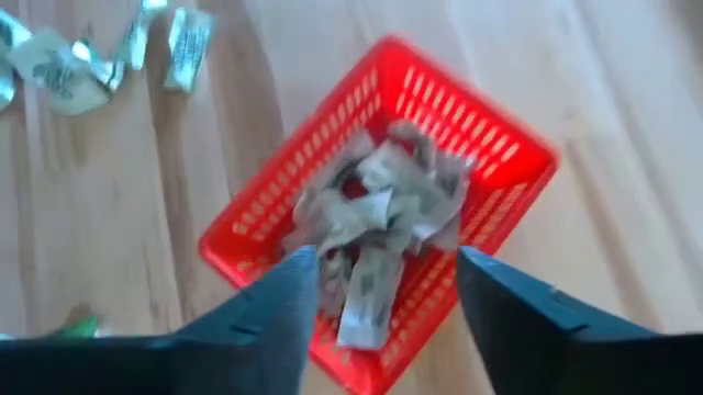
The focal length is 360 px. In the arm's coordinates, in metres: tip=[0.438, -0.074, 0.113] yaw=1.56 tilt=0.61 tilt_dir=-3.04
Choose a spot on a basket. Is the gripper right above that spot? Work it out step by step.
Basket: pixel (397, 87)
Going straight down, the gripper lands at: (389, 273)
Gap right in the image ≈ 0.006 m
Gap up in the image ≈ 0.109 m
Image right, in the arm's axes = (cos(yaw), sin(yaw)) = (cos(1.56), sin(1.56)) = (0.011, 1.000)
Image up, in the arm's axes = (-sin(yaw), cos(yaw)) = (-1.000, 0.011)
Move = gap right × image right + gap up × image up = 0.006 × (0.011, 1.000) + 0.109 × (-1.000, 0.011) = (-0.109, 0.007) m
Goal = tip + move = (0.438, -0.074) + (-0.109, 0.007) = (0.329, -0.067) m
Length of the move = √((-0.109)² + 0.007²) = 0.109 m
Lined up (within 0.02 m)? 0.109 ≥ 0.02, so no
